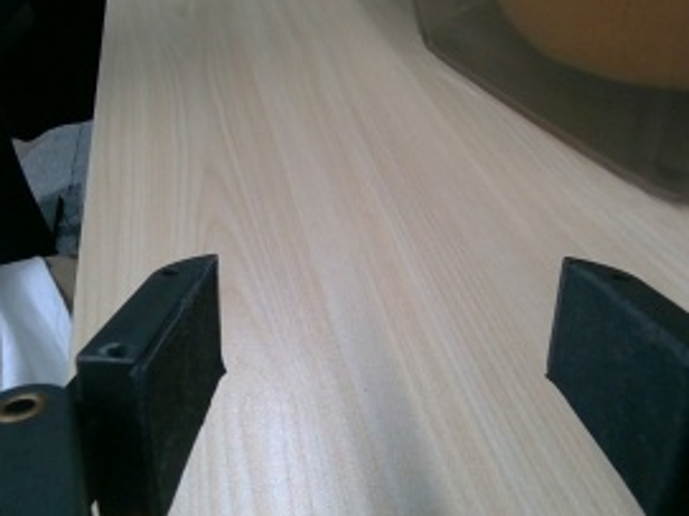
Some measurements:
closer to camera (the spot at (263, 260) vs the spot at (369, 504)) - the spot at (369, 504)
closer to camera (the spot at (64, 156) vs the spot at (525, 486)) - the spot at (525, 486)
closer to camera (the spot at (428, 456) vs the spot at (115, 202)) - the spot at (428, 456)
